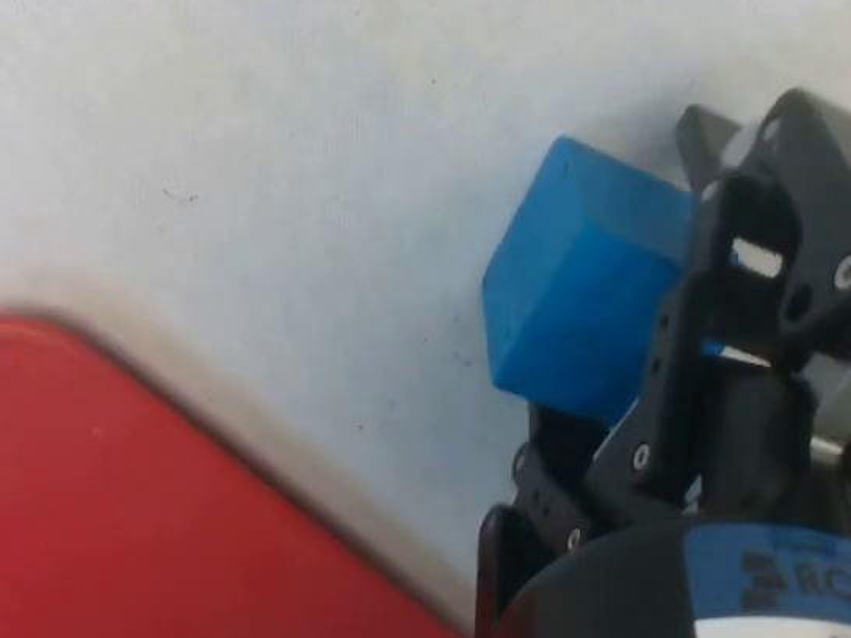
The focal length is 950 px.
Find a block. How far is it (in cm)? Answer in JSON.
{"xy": [579, 287], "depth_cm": 21.3}
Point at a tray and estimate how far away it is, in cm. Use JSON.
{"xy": [157, 555], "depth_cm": 32.6}
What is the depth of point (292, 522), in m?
0.321
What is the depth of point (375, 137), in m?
0.240
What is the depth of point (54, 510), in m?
0.309
